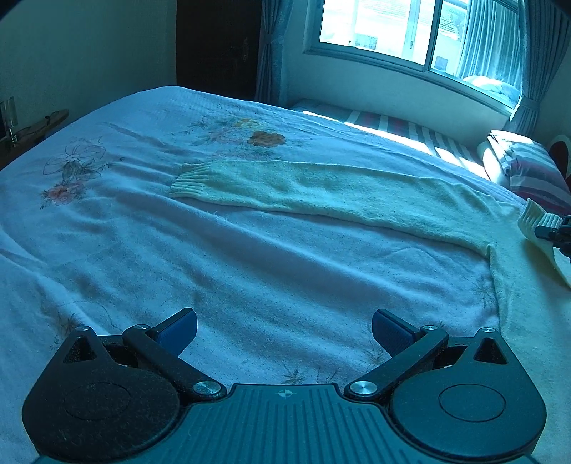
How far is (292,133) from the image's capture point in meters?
0.425

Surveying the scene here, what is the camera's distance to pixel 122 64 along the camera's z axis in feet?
4.712

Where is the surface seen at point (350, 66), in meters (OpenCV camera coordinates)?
(0.459, -1.248, 1.531)

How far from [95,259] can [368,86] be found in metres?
1.935

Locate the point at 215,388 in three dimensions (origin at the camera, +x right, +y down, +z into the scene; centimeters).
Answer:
(-1.8, 3.8, 6.2)

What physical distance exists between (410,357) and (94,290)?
0.752 ft

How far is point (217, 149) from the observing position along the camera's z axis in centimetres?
36.6

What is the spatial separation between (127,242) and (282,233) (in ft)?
0.490

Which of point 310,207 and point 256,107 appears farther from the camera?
point 256,107

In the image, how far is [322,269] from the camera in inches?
8.51

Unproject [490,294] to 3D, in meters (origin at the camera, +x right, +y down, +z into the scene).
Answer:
(0.212, 0.050, 0.214)

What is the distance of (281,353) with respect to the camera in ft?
0.563

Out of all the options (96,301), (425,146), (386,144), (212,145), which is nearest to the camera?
(96,301)

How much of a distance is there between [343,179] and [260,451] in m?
0.319

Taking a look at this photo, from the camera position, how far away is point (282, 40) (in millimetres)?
1456

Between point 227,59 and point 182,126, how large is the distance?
72.97 inches

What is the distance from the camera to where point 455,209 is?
12.35 inches

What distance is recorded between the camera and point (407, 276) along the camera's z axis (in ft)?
0.742

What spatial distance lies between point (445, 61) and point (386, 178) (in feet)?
6.077

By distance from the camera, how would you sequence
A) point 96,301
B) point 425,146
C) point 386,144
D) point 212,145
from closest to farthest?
point 96,301 → point 212,145 → point 386,144 → point 425,146

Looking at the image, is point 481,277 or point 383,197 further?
point 383,197

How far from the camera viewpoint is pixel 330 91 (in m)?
1.692
